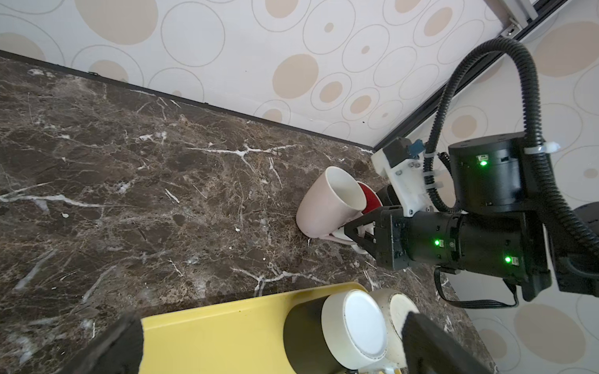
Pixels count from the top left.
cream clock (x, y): Not in the image
